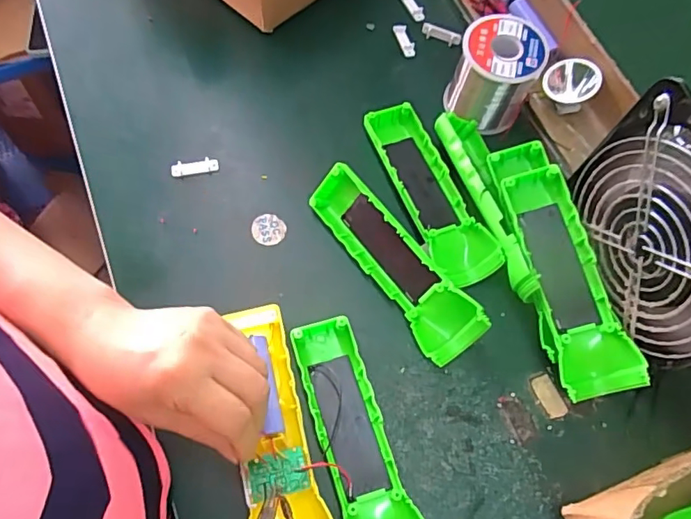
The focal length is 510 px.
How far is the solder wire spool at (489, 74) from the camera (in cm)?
42.3
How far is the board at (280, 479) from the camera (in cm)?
31.3
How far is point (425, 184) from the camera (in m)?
0.396
